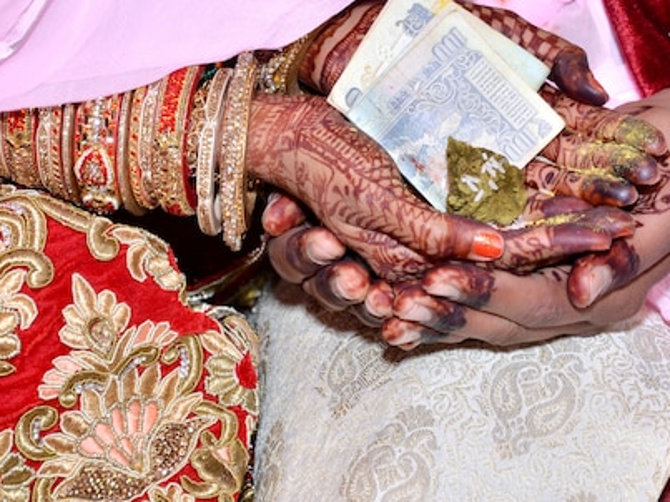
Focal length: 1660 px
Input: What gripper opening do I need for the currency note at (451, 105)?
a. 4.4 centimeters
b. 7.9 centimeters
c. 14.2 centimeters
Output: b
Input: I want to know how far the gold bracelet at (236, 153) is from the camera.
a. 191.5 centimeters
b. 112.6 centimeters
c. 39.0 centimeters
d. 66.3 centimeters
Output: d
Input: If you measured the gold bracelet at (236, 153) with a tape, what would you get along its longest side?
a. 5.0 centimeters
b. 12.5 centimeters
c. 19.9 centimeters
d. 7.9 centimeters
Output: d
